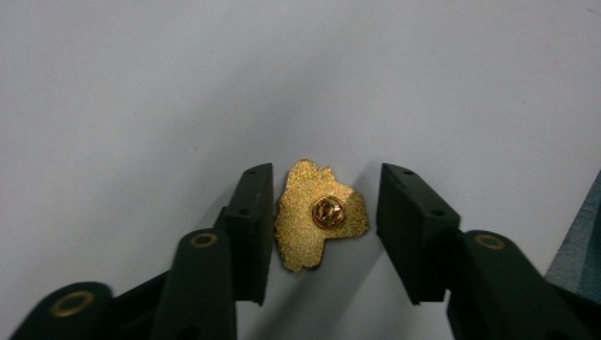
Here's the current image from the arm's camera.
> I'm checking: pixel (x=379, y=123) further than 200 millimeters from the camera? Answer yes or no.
No
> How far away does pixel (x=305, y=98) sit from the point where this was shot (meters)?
Close to 0.121 meters.
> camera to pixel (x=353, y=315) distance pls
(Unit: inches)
Depth: 4.0 inches.
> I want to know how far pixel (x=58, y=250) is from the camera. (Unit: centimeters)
10.8 centimeters or so.
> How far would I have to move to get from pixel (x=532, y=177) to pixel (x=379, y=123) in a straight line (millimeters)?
It's about 60 millimeters.
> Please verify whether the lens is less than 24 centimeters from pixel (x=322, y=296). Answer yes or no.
Yes
